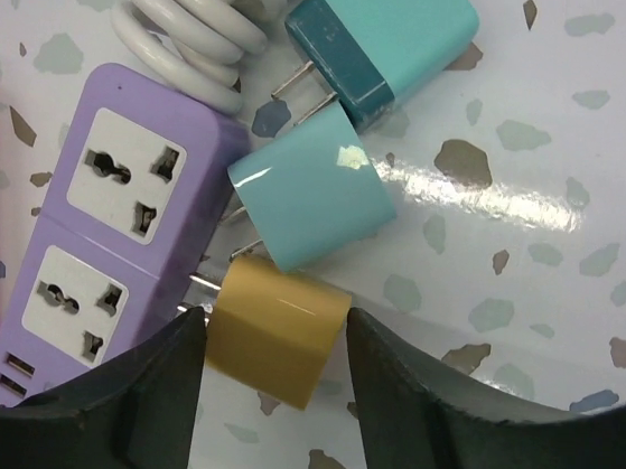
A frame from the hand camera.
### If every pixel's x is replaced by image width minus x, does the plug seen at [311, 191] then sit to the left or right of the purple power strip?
Left.

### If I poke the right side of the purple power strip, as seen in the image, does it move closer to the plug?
No.

